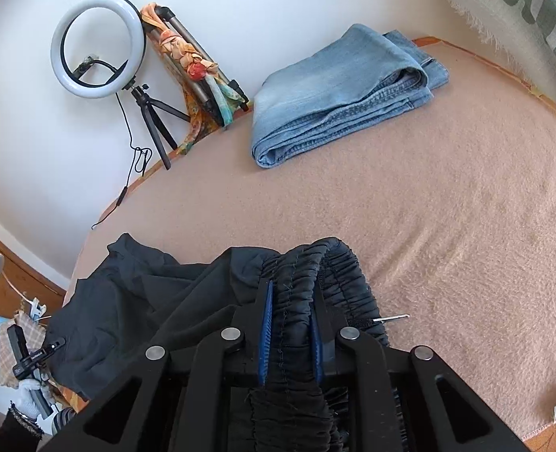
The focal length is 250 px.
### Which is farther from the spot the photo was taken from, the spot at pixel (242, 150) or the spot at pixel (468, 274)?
spot at pixel (242, 150)

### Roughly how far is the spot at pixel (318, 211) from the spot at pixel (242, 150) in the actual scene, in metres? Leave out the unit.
0.201

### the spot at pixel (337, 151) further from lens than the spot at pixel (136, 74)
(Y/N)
N

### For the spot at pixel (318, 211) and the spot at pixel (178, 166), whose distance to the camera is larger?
spot at pixel (178, 166)

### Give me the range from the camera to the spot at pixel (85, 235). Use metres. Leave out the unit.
0.920

